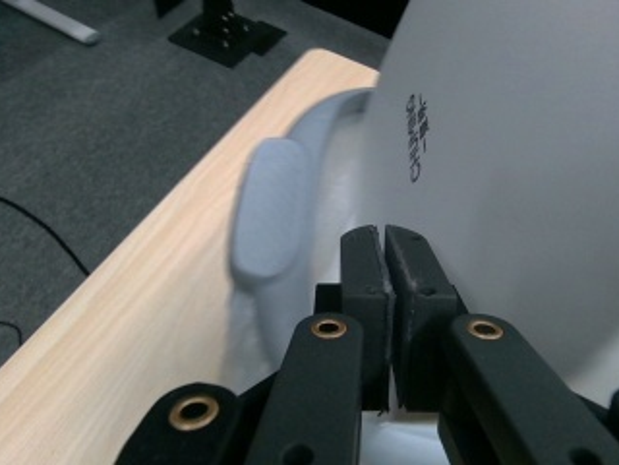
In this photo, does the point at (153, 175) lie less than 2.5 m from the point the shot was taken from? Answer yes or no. Yes
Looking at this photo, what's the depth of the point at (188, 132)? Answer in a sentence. It's 1.42 m away.
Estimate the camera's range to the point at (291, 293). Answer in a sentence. I'd estimate 0.15 m.
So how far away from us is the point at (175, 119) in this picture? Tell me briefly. Depth: 1.44 m.
